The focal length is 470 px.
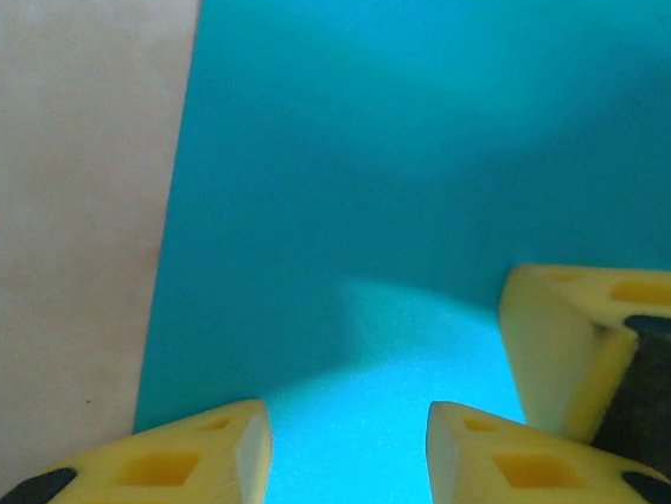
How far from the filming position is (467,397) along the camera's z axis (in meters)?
0.109

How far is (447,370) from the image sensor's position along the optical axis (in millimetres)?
104

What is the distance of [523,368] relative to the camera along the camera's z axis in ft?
0.285

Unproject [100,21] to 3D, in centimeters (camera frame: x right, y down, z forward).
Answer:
(-3.3, -3.2, 6.5)

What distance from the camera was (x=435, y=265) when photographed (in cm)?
9.8

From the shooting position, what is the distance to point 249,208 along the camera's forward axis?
8.2cm

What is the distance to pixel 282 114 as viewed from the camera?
81mm

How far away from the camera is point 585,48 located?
0.318 feet

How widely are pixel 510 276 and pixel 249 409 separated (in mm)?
60

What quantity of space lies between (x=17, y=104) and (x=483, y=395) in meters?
0.106

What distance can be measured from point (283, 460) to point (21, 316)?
56mm

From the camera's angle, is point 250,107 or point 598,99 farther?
point 598,99

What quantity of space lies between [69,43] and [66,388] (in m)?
0.050

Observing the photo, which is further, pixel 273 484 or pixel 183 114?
pixel 273 484

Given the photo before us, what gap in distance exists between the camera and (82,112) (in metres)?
0.066

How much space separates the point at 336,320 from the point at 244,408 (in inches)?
0.94

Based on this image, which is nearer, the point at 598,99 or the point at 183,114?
the point at 183,114

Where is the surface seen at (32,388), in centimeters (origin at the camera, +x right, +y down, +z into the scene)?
(-4.5, 2.0, 6.9)

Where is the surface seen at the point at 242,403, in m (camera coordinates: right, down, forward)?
(-0.017, 0.028, 0.087)

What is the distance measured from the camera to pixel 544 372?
79 millimetres

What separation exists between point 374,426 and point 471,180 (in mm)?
57
